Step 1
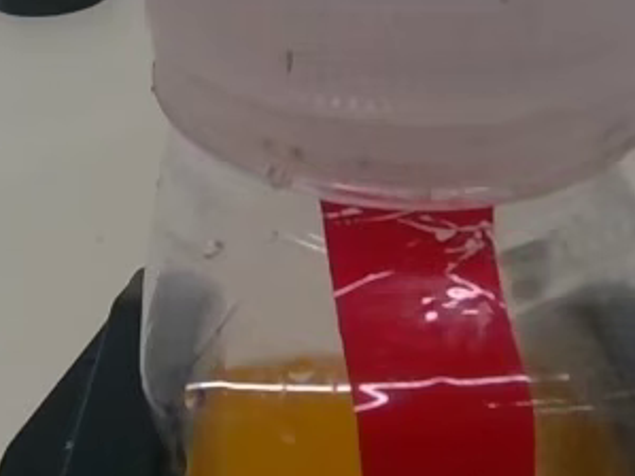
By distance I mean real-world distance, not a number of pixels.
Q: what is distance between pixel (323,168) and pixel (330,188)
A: 0.2 cm
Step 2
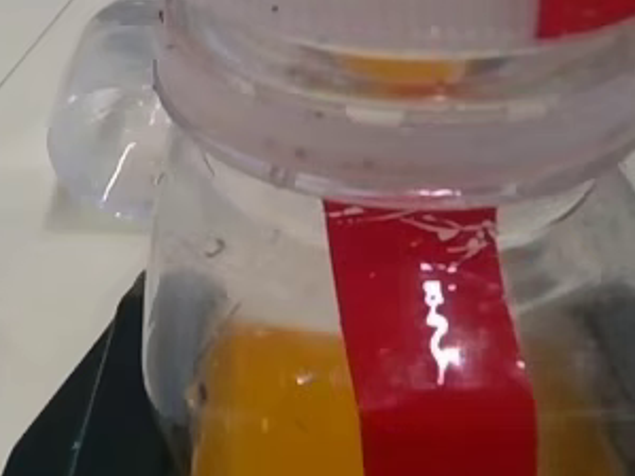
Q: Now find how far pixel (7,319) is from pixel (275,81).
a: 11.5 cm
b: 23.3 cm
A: b
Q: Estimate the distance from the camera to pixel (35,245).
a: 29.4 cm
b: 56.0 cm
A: a
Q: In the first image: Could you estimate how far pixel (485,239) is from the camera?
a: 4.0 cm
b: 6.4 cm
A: b
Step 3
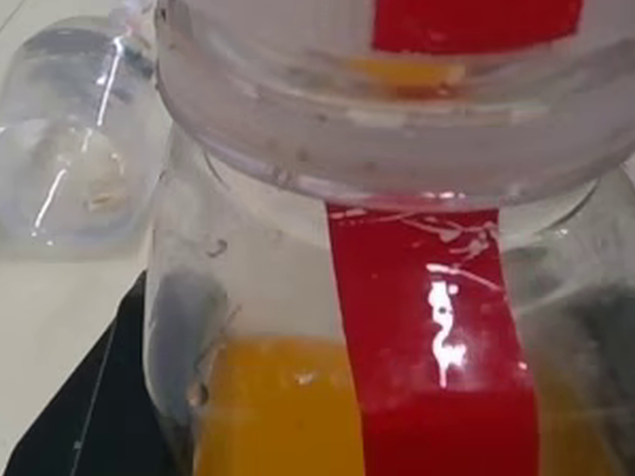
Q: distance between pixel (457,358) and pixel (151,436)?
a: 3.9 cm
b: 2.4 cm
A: b
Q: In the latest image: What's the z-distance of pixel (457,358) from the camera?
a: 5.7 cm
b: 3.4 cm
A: a
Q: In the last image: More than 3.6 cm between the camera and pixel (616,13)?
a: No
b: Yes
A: b
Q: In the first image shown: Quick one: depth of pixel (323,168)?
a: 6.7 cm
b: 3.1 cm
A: a
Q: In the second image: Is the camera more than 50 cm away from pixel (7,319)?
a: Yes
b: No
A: b
